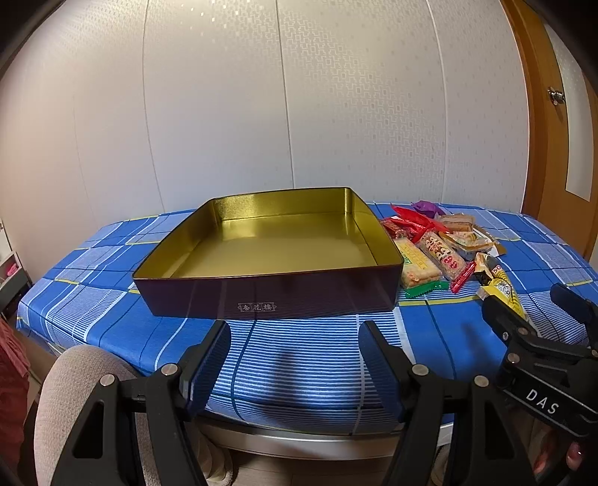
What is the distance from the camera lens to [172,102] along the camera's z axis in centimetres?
43.8

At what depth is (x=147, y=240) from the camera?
429mm

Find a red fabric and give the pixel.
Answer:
(11,378)

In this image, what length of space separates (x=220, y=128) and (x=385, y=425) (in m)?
0.62

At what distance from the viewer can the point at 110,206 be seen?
1.988ft

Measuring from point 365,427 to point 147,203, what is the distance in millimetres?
748

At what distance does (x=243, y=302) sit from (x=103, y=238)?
59.3cm

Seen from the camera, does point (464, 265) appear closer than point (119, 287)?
Yes

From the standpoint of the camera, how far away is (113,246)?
430 millimetres

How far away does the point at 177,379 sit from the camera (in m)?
0.07

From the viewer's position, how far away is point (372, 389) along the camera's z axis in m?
0.14

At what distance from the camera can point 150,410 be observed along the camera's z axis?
0.161 feet

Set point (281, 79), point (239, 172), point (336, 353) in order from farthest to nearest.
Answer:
point (239, 172) > point (281, 79) > point (336, 353)

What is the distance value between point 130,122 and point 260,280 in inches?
26.54

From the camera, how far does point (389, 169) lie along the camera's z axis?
493 mm

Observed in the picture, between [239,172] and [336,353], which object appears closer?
[336,353]

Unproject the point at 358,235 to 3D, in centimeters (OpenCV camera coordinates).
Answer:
(10.3, -3.9, 35.1)

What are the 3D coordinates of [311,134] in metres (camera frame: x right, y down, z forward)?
(0.042, -0.290, 0.474)
